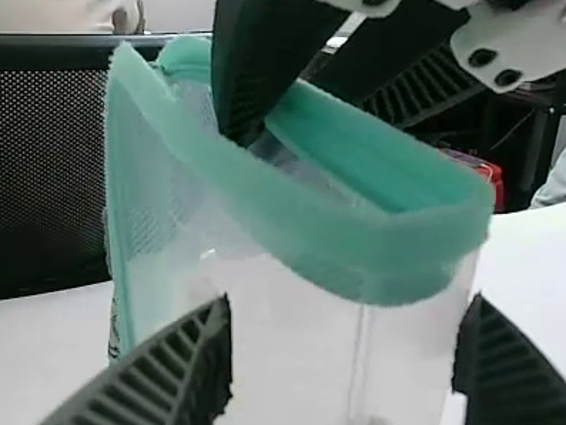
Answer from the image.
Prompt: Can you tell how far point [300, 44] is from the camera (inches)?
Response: Roughly 5.2 in from the viewpoint.

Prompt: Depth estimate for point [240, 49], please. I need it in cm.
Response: I'd say 13.2 cm.

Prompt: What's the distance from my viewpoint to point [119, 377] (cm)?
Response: Somewhere near 10.2 cm.

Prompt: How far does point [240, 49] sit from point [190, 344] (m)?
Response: About 0.060 m.

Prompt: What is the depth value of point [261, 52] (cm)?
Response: Around 13.2 cm.

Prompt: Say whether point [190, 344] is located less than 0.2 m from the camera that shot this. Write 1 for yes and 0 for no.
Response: 1

